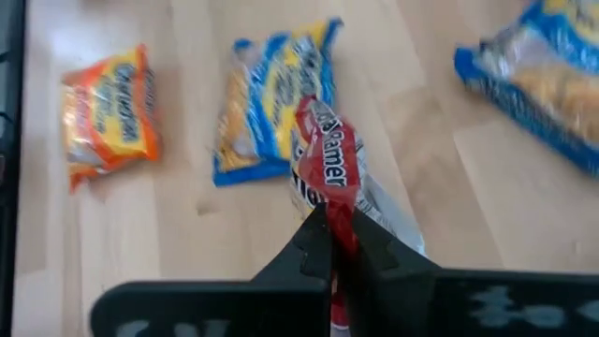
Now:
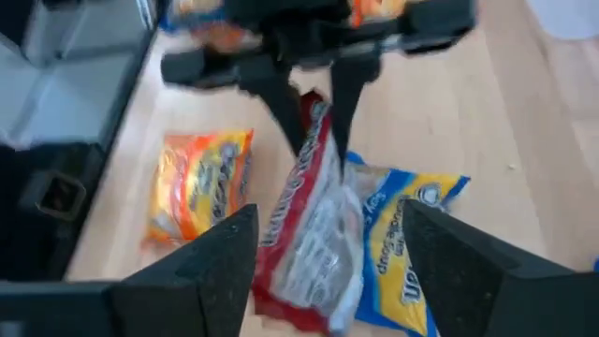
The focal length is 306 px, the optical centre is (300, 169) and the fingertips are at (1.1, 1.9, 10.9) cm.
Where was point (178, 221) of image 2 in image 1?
[92, 146]
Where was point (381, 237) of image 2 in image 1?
[271, 95]
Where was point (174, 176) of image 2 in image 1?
[77, 108]
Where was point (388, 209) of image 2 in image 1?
[272, 68]
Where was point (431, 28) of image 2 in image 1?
out of view
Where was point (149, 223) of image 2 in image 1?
[68, 160]
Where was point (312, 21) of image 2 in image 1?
out of view
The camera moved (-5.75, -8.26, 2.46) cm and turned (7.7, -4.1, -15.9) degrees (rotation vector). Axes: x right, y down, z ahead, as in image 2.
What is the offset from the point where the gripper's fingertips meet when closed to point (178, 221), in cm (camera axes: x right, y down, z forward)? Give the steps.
In image 1: (92, 146)
Lens distortion: small
Corrected for the turn = (92, 146) rotated by (-7.7, 4.1, 15.9) degrees = (132, 137)
Shift in y = 137 - 221 = -84 px
Pixels from centre = 137 - 169 = -32 px
Depth = (focal length * move down - pixels from centre * move ahead) / shift = (306 * (-8.26) - (-32) * 2.46) / (-84) = (-2527.56 - (-78.72)) / (-84) = -2448.84 / (-84) = 29.2 cm
Right of the camera = (x - centre x) * depth / focal length = (178 - 300) * 29.2 / 306 = -11.6 cm
Down from the camera = (y - centre y) * depth / focal length = (221 - 169) * 29.2 / 306 = 5.0 cm
From the fingertips = (right, down, depth) - fingertips = (-11.6, 5.0, 29.2) - (1.1, 1.9, 10.9) = (-12.7, 3.1, 18.3) cm
Between the fingers? no
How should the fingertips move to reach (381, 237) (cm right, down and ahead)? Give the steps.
In image 1: (271, 95)
Lens distortion: small
Corrected for the turn = (271, 95) rotated by (-7.7, 4.1, 15.9) degrees = (308, 135)
Shift in y = 135 - 237 = -102 px
Pixels from centre = 135 - 169 = -34 px
Depth = (focal length * move down - pixels from centre * move ahead) / shift = (306 * (-8.26) - (-34) * 2.46) / (-102) = (-2527.56 - (-83.64)) / (-102) = -2443.92 / (-102) = 24.0 cm
Right of the camera = (x - centre x) * depth / focal length = (381 - 300) * 24.0 / 306 = 6.4 cm
Down from the camera = (y - centre y) * depth / focal length = (237 - 169) * 24.0 / 306 = 5.3 cm
From the fingertips = (right, down, depth) - fingertips = (6.4, 5.3, 24.0) - (1.1, 1.9, 10.9) = (5.3, 3.4, 13.1) cm
Between the fingers? no
